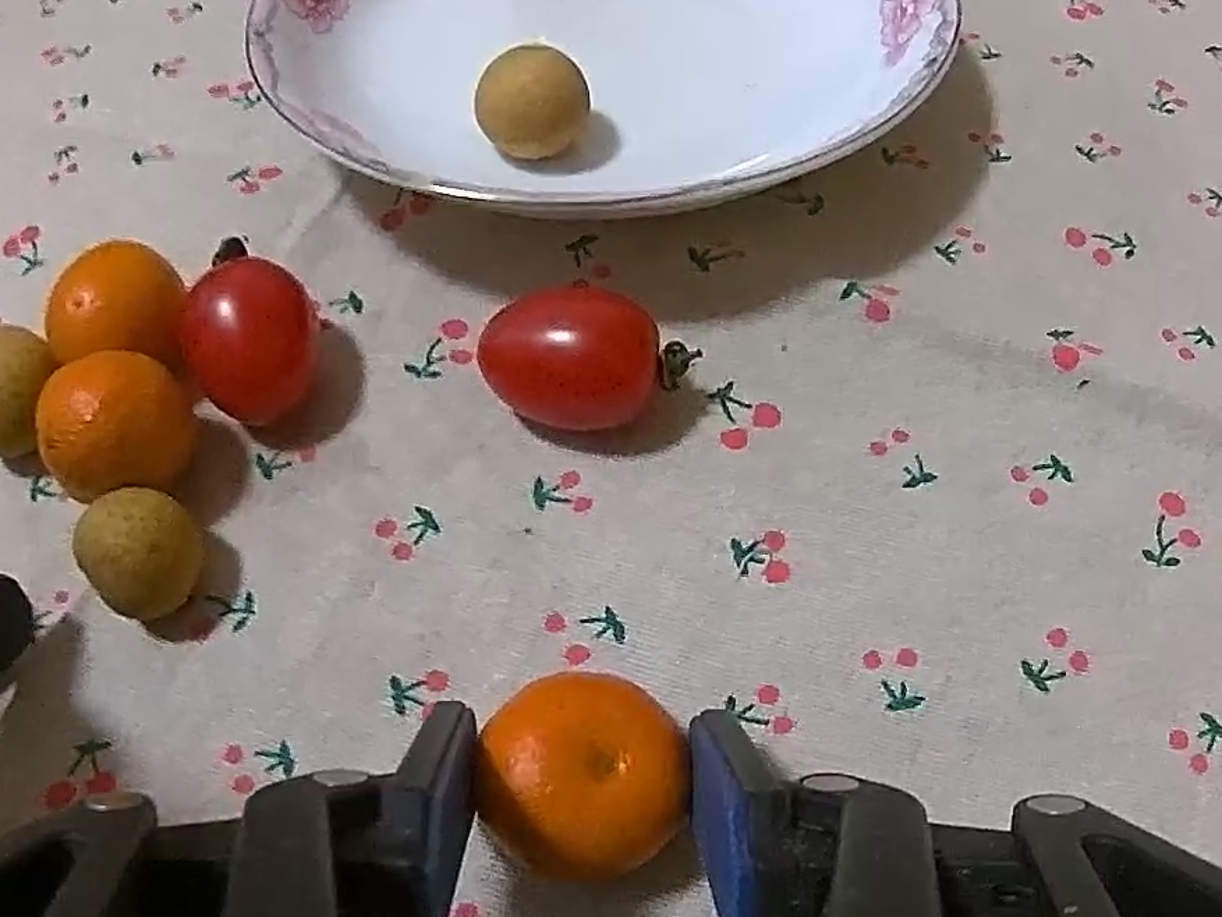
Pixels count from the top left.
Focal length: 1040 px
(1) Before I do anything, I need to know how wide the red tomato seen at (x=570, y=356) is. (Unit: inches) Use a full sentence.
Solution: The real width of the red tomato seen at (x=570, y=356) is roughly 1.4 in.
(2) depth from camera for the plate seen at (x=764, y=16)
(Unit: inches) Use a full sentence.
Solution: The z-distance from the camera to the plate seen at (x=764, y=16) is 10.8 in.
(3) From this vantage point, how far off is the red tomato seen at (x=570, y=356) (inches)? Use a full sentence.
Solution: The scene depth at the red tomato seen at (x=570, y=356) is 7.8 in.
